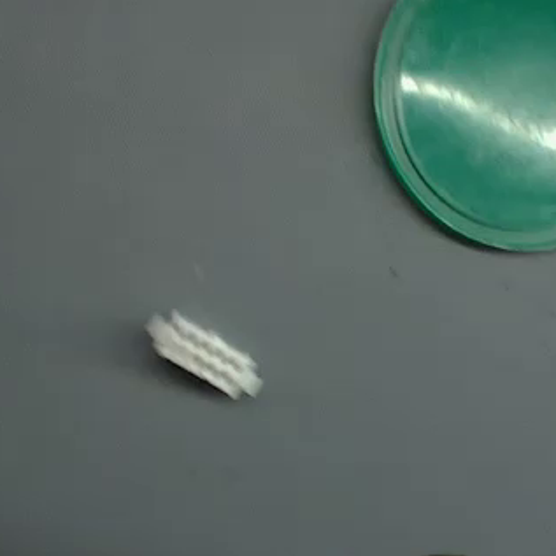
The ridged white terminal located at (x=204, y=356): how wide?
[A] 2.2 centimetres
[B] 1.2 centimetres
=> B
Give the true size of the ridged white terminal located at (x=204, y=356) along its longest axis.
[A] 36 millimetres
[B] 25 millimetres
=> A
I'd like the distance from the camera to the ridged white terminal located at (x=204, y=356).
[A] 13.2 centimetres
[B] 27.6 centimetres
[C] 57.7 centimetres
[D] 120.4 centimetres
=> B
